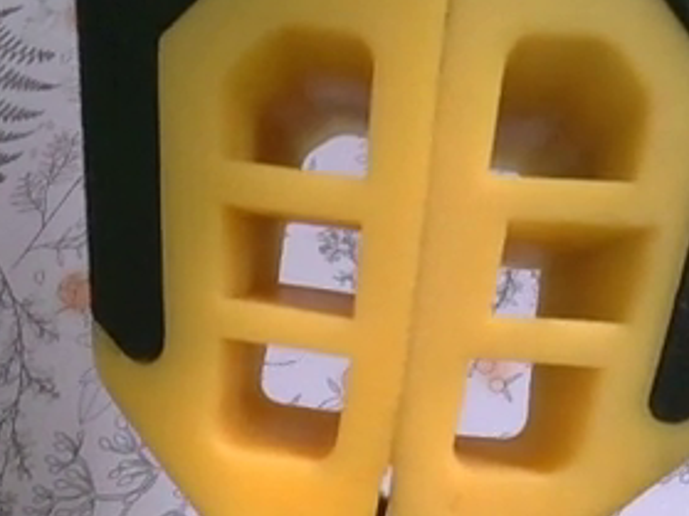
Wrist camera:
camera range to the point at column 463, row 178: 7.3 cm
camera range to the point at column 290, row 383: 35.0 cm
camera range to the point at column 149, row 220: 7.6 cm
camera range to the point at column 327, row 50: 7.4 cm
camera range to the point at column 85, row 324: 37.2 cm
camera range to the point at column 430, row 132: 7.2 cm
